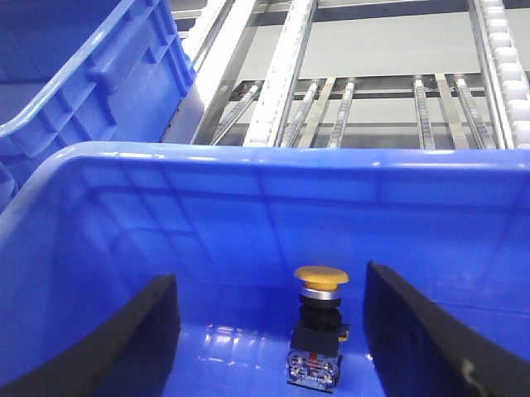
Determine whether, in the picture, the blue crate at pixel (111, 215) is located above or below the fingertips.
The blue crate at pixel (111, 215) appears above the fingertips in the picture.

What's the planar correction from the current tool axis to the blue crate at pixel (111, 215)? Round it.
The gripper should go 11 cm to the left and 5 cm down.

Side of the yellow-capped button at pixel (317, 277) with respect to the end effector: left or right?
It's right for the yellow-capped button at pixel (317, 277).

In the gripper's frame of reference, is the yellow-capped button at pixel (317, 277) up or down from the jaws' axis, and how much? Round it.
It's 8 cm down.

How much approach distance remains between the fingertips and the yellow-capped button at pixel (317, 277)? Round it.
13 cm in the pointing direction.

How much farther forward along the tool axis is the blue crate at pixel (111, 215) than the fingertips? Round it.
17 cm.

